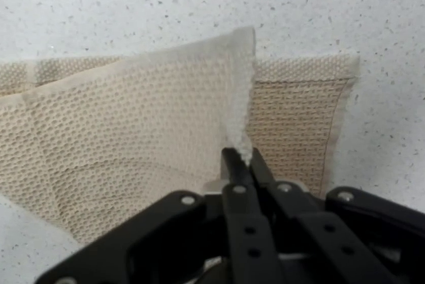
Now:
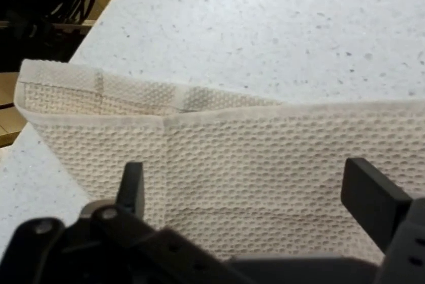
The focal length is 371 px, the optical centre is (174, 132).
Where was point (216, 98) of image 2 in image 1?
[63, 66]
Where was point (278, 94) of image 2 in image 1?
[115, 50]
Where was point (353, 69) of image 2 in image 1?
[167, 15]
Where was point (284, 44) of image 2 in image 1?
[106, 4]
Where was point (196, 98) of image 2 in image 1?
[45, 70]
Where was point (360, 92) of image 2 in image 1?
[178, 33]
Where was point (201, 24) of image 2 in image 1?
[30, 1]
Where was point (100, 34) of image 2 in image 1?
out of view
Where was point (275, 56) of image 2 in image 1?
[102, 16]
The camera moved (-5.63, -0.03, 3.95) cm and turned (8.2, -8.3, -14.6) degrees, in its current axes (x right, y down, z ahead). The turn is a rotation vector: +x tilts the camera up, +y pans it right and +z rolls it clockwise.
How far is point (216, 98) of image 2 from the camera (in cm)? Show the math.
Same point in image 1: (63, 66)
Lens distortion: small
Corrected for the turn = (63, 66) rotated by (-8.2, 8.3, 14.6) degrees = (133, 103)
Disparity in x = 133 - 216 = -83 px
Pixels from centre = 133 - 174 = -41 px
Depth = (focal length × move right - pixels from centre × move ahead) / disparity = (371 × (-5.63) - (-41) × 3.95) / (-83) = (-2088.73 - (-161.95)) / (-83) = -1926.78 / (-83) = 23.2 cm
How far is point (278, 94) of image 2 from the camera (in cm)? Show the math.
Same point in image 1: (115, 50)
Lens distortion: small
Corrected for the turn = (115, 50) rotated by (-8.2, 8.3, 14.6) degrees = (185, 99)
Disparity in x = 185 - 278 = -93 px
Pixels from centre = 185 - 174 = 11 px
Depth = (focal length × move right - pixels from centre × move ahead) / disparity = (371 × (-5.63) - 11 × 3.95) / (-93) = (-2088.73 - 43.45) / (-93) = -2132.18 / (-93) = 22.9 cm
